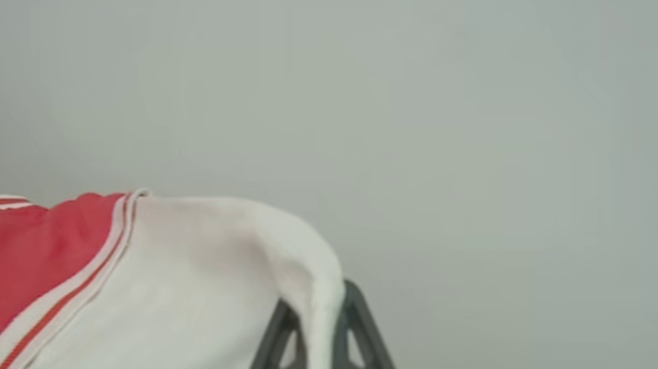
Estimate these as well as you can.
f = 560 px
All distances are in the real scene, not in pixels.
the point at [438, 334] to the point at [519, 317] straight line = 2.2 inches
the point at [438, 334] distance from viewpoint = 15.2 inches
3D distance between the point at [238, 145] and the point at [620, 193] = 9.6 inches
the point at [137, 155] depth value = 14.8 inches
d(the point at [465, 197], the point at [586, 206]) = 3.0 inches
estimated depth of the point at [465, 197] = 14.1 inches
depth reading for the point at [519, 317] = 14.7 inches
